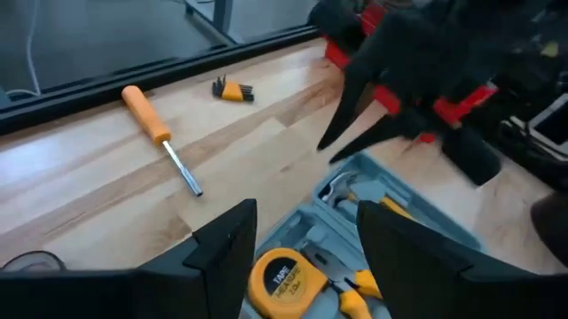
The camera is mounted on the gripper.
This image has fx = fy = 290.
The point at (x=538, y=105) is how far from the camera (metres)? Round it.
0.49 m

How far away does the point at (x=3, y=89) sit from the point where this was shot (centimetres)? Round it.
114 cm

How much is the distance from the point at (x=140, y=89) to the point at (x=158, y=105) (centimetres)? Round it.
3 cm

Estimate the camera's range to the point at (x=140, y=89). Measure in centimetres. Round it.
37 cm

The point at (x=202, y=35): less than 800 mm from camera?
nope

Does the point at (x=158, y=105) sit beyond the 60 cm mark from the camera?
nope

